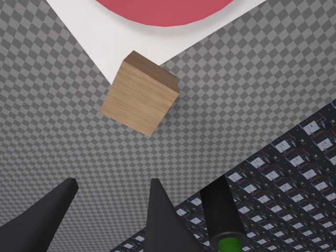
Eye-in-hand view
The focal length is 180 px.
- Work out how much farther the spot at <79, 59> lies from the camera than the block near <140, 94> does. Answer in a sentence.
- The distance from the camera to the spot at <79, 59> exceeds that to the block near <140, 94> by 4.2 cm.
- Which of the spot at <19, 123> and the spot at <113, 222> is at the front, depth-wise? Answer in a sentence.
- For the spot at <19, 123> versus the spot at <113, 222>, closer to the camera is the spot at <19, 123>.
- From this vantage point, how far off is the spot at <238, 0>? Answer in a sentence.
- From the look of it, the spot at <238, 0> is 19.0 cm from the camera.
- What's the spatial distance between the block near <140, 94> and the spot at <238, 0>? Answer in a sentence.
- In the real scene, the block near <140, 94> and the spot at <238, 0> are separated by 14.6 cm, point to point.
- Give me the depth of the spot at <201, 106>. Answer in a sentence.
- The photo places the spot at <201, 106> at a depth of 25.5 cm.
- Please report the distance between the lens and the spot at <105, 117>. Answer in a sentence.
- The spot at <105, 117> appears at a camera distance of 26.4 cm.
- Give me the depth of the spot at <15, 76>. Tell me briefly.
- The spot at <15, 76> sits 23.2 cm from the camera.
